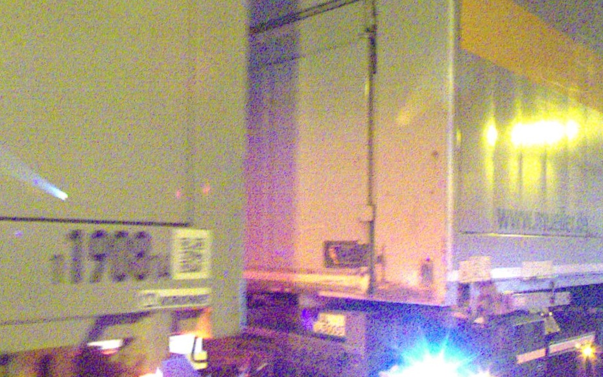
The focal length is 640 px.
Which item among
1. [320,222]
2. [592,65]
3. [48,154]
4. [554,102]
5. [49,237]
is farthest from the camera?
[592,65]

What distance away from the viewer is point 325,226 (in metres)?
3.97

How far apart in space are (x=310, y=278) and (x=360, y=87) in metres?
1.13

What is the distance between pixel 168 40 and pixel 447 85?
1.90m

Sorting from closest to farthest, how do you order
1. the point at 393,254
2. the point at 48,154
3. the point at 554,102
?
the point at 48,154, the point at 393,254, the point at 554,102

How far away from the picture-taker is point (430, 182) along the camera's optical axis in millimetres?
3550

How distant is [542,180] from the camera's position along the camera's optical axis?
451 cm

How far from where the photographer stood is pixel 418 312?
4.15m

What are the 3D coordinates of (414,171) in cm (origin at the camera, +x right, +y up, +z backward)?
(58, 8, -367)

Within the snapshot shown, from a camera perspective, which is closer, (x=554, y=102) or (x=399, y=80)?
(x=399, y=80)

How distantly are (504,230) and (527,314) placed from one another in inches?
38.0

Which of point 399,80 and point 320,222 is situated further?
point 320,222

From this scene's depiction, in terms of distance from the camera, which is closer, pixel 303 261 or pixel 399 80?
pixel 399 80

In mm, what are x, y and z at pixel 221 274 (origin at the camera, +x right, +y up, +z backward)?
(-558, -573, -4443)

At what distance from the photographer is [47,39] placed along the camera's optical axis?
1528 millimetres

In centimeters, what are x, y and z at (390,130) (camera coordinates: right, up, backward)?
(46, 30, -375)

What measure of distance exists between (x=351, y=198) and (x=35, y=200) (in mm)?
2523

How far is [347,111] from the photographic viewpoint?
3.93 meters

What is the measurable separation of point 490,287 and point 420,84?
116 centimetres

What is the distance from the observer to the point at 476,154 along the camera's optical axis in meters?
3.55

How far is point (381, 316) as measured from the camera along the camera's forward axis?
413cm

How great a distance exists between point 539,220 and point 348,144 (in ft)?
4.51

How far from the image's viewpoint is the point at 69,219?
163 cm
